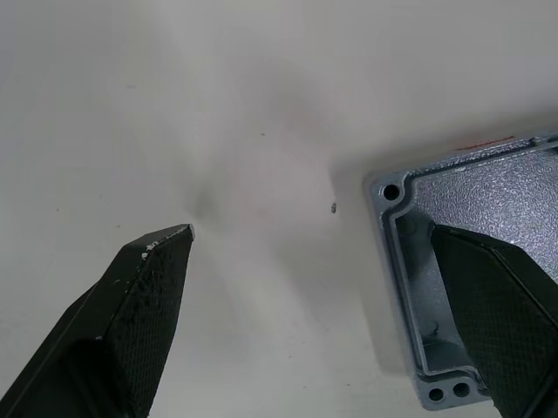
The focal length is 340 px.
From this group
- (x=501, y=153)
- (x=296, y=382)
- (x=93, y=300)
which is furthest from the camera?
(x=296, y=382)

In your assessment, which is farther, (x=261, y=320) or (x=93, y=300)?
(x=261, y=320)

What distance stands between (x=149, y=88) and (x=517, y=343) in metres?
0.110

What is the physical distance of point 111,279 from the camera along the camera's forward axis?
6.5 cm

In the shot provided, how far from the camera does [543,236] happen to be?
100mm

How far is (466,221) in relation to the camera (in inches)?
3.94

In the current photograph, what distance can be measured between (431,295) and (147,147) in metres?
0.098

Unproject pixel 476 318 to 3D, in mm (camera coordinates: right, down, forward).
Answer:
(45, 25, 78)

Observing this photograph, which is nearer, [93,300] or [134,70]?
[93,300]

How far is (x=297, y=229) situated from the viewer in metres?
0.108

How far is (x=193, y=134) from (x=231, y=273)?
0.045 meters

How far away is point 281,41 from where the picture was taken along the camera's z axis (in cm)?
9.8

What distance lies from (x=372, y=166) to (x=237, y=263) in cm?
5.2

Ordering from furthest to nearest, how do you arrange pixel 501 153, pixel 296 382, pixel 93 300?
pixel 296 382 > pixel 501 153 > pixel 93 300

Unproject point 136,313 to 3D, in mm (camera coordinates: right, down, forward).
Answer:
(-27, 20, 65)

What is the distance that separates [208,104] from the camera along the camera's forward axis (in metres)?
0.102

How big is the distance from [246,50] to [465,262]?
8.1cm

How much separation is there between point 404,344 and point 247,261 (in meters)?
0.057

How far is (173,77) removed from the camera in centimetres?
10.1

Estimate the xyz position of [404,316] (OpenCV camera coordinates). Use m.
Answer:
(0.038, 0.033, 0.104)

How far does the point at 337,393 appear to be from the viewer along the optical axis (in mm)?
117

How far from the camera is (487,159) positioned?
0.317ft
